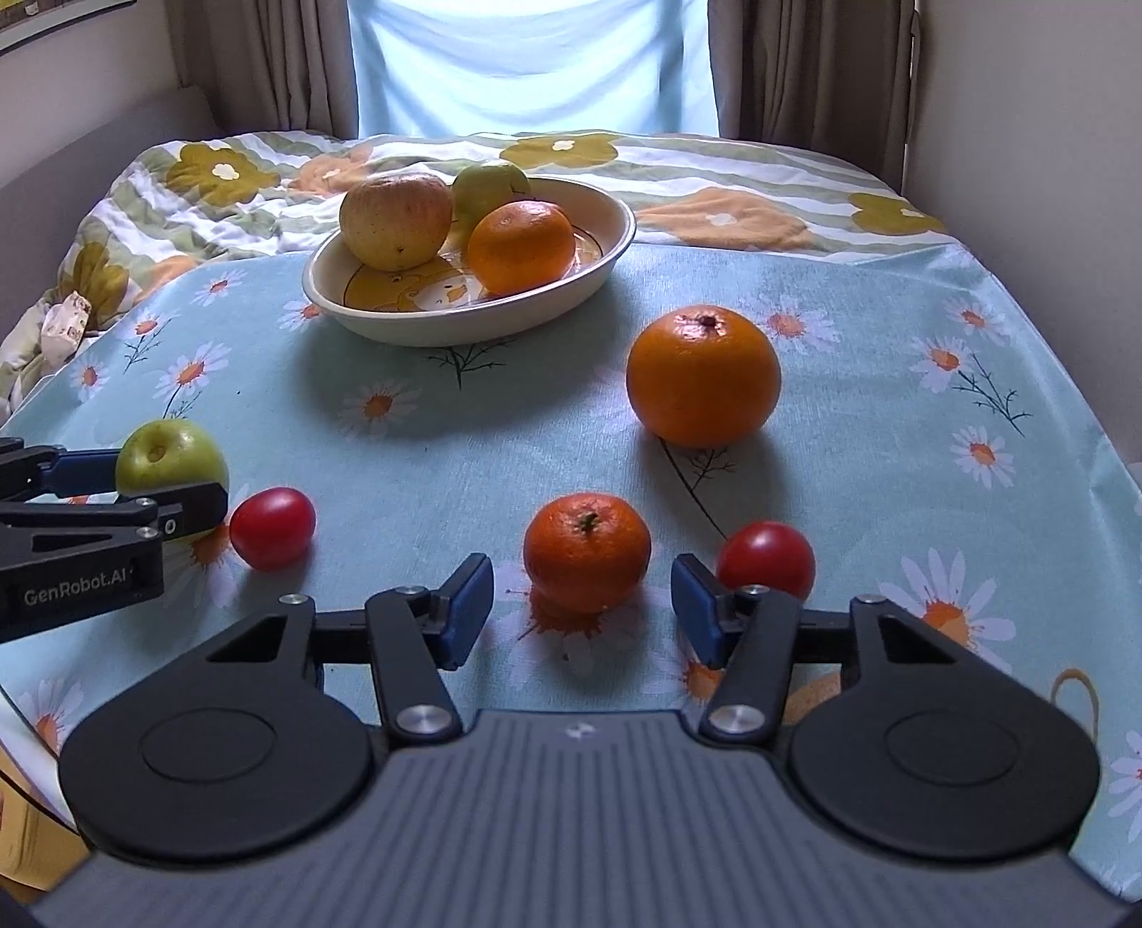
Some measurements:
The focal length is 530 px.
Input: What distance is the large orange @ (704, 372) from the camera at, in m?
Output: 0.186m
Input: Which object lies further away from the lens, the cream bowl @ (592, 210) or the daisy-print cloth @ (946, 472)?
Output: the cream bowl
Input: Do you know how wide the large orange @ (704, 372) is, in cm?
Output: 5.8cm
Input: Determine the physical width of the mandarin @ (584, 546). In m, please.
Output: 0.038m
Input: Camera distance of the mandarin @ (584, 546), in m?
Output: 0.151m
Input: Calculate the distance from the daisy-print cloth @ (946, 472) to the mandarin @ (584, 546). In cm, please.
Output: 17.0cm
